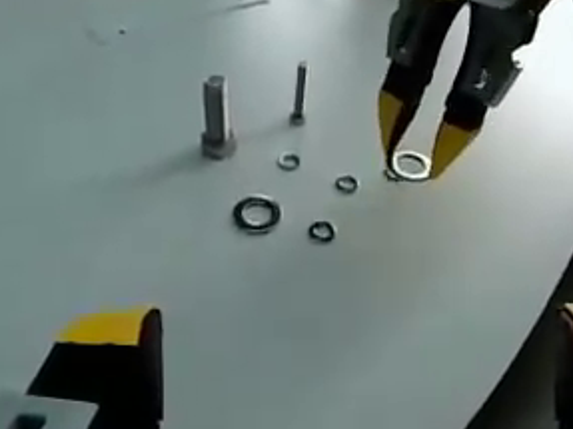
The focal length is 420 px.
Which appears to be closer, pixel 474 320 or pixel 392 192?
pixel 474 320

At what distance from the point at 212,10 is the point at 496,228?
51.6cm

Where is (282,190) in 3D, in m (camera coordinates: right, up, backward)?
(-0.003, 0.018, -0.327)

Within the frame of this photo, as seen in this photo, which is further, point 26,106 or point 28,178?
point 26,106

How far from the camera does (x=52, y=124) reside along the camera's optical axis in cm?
36.8

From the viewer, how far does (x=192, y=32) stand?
1.728 ft

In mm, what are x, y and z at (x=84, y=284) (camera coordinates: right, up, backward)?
(-133, -51, -255)

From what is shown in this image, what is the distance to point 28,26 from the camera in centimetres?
53.8

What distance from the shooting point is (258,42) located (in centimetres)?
51.2

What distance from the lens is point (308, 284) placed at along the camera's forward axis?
268mm

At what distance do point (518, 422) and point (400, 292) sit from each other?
0.376 feet

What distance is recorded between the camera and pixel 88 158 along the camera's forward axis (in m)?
0.34

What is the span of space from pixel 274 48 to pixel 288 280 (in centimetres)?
34.0

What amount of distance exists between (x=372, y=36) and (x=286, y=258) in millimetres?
407

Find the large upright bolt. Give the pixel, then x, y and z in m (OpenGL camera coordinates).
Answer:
(216, 116), at (-0.056, 0.075, -0.325)

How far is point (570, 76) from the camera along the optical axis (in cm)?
52.1

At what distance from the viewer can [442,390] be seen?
21.7cm

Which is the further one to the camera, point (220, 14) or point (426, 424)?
point (220, 14)

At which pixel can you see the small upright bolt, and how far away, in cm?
(300, 92), 36.9 cm
